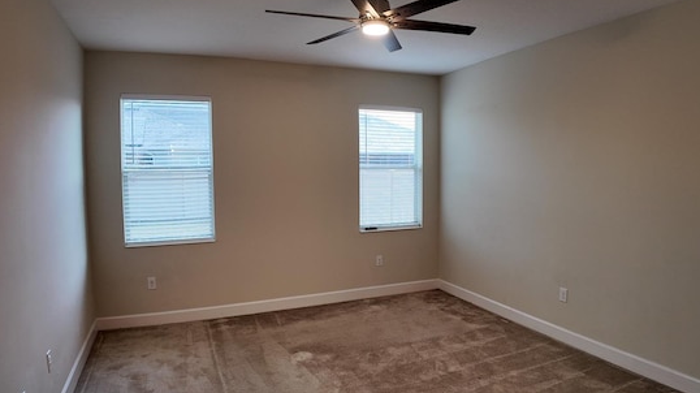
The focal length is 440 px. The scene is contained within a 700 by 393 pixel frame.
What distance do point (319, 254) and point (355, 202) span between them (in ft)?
2.25

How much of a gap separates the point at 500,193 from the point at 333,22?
2.27 meters

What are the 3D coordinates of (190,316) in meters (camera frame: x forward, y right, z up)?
(4.26, -1.51, -1.15)

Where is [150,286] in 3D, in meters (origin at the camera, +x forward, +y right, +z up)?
(4.17, -1.85, -0.84)

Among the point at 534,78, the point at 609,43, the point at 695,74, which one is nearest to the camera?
the point at 695,74

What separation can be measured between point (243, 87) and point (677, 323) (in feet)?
13.1

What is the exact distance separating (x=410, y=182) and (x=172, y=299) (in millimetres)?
2800

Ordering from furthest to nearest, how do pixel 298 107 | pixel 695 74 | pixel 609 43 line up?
1. pixel 298 107
2. pixel 609 43
3. pixel 695 74

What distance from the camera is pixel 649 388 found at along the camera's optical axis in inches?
110

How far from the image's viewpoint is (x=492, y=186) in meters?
4.36

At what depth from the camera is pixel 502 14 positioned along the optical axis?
9.84ft

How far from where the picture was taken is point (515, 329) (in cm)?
386

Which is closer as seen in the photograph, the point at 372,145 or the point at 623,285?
the point at 623,285

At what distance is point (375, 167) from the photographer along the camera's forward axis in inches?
195

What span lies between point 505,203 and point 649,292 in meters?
1.49

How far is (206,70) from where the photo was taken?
421cm

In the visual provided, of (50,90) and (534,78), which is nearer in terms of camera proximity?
(50,90)

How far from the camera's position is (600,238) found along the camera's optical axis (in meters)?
3.28

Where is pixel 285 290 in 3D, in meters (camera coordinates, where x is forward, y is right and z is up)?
(4.59, -0.66, -0.98)

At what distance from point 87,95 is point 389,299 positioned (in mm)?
3475

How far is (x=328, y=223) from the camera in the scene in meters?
4.73

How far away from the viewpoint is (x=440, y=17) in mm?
3091

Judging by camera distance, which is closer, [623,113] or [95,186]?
[623,113]
